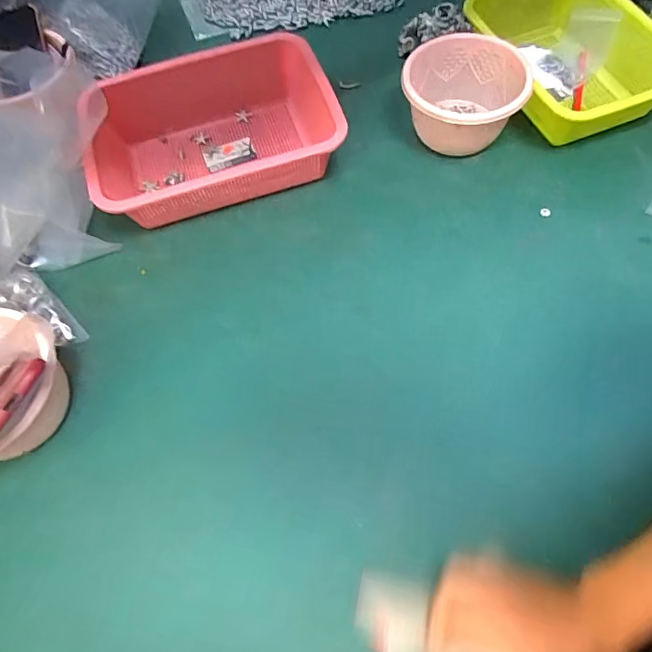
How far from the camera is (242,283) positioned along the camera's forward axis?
0.565 metres

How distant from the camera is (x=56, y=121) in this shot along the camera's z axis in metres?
0.570

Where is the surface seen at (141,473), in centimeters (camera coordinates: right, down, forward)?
(-18.3, 14.7, 47.6)

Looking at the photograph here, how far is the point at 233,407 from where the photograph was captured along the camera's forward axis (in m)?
0.503

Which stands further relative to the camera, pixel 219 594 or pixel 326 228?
pixel 326 228

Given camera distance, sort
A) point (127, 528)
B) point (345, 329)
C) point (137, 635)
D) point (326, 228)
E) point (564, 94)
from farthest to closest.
point (564, 94), point (326, 228), point (345, 329), point (127, 528), point (137, 635)

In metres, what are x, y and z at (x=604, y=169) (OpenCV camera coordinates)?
(0.354, -0.199, 0.611)

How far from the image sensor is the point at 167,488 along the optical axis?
0.472 meters

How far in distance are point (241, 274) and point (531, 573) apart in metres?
0.414

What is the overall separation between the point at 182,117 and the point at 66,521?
547mm

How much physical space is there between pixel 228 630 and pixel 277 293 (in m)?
0.335

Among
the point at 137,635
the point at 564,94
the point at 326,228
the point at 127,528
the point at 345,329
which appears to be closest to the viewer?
the point at 137,635

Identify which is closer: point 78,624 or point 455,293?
point 78,624

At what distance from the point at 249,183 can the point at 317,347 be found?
242 millimetres

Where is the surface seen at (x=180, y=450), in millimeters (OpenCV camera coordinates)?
(-147, 126, 486)

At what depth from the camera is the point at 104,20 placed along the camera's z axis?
32.26 inches

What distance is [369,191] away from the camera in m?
0.629

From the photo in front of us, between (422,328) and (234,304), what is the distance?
0.704 ft

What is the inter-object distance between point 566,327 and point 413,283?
6.69 inches

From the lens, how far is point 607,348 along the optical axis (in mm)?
504

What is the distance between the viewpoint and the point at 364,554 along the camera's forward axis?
0.443 m

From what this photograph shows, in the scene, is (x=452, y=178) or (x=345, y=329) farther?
(x=452, y=178)

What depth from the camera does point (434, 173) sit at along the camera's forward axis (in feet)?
2.053
